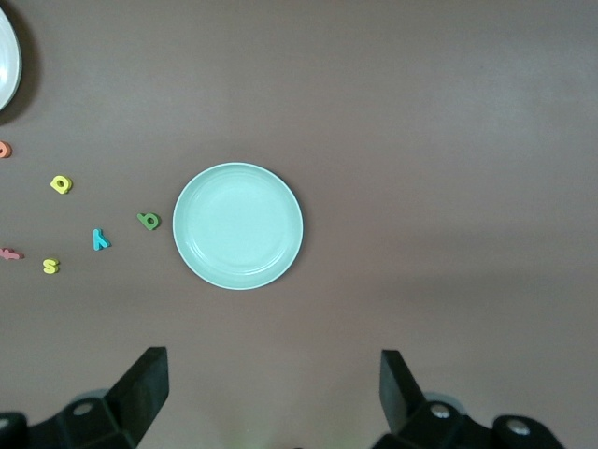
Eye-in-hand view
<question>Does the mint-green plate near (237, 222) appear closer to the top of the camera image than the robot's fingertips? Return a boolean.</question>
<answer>True.</answer>
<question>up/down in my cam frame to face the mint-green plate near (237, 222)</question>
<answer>Up.</answer>
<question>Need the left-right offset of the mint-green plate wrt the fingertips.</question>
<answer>8.6 centimeters to the left.</answer>
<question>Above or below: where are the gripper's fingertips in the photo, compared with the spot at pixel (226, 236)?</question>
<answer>Below.</answer>
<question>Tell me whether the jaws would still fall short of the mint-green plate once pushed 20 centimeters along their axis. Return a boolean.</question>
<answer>True</answer>
